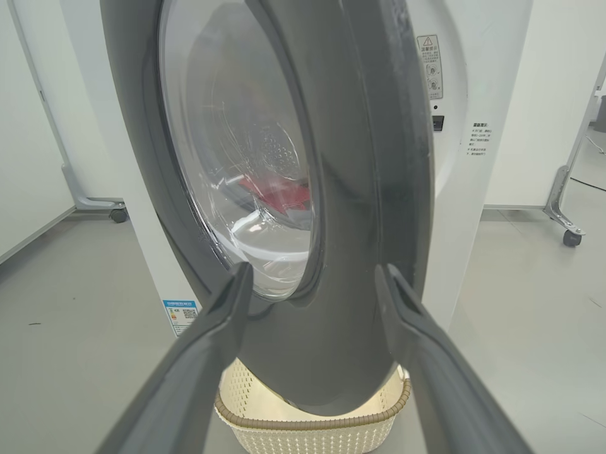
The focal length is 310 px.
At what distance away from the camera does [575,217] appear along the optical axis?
3.808ft

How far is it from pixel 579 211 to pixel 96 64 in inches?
64.55

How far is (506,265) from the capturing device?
90.0 cm

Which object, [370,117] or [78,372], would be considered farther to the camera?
[78,372]

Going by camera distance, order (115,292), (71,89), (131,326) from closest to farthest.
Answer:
(131,326) → (115,292) → (71,89)

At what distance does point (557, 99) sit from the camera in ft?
2.97

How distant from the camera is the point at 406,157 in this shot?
11.3cm

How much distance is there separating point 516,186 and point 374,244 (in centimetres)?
118.5

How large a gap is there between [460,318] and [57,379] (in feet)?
2.91

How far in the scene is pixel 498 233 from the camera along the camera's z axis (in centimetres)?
106.9

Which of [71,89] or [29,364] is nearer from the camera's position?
[29,364]

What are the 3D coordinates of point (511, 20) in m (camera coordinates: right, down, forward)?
(0.250, -0.249, 0.358)

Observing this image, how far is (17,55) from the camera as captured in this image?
95.9cm

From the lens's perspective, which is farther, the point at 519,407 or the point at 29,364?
the point at 29,364

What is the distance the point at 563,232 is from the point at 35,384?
1.59 meters

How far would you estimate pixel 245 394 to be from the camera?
0.54 metres

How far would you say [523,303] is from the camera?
74.7 cm

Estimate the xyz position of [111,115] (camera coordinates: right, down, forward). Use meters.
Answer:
(-0.272, -0.158, 0.453)

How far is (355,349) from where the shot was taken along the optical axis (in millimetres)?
173

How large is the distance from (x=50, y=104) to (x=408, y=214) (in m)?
1.37

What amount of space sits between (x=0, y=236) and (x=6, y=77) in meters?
0.47

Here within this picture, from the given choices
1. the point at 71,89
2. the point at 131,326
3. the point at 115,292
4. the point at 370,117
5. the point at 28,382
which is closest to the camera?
the point at 370,117

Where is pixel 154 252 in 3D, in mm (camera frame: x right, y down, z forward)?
(-270, 47, 573)
